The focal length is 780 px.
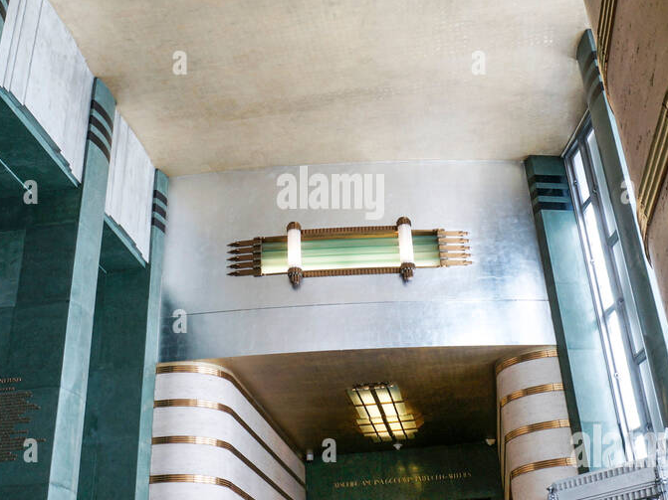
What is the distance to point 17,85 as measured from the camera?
8057 mm

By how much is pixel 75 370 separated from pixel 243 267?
3474mm

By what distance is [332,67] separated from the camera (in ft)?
33.2

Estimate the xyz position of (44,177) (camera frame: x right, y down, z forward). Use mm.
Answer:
(-3376, -847, 9100)

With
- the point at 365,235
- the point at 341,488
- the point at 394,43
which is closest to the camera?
the point at 394,43

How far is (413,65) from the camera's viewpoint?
10.2 meters

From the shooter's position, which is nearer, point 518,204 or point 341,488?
point 518,204

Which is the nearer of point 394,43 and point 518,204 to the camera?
point 394,43

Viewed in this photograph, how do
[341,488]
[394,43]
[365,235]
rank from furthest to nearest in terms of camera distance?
[341,488] > [365,235] > [394,43]

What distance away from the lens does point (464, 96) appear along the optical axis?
10.9 m

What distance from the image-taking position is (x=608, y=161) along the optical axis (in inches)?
383

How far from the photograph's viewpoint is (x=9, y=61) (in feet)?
26.0

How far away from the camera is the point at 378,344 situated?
10889 millimetres

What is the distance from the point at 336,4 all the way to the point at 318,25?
0.39 metres

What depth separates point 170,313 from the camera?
37.5 feet

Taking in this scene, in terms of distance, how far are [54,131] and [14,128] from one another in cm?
63

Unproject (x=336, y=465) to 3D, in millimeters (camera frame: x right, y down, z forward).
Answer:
(57, 4115, 14979)

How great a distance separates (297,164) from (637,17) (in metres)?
9.45

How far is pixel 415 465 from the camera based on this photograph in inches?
583

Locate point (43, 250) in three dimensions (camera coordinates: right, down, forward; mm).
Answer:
(-3361, 11, 9041)

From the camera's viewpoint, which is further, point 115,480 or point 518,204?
point 518,204

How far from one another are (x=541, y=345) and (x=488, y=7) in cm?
473

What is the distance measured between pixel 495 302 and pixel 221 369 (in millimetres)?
4045
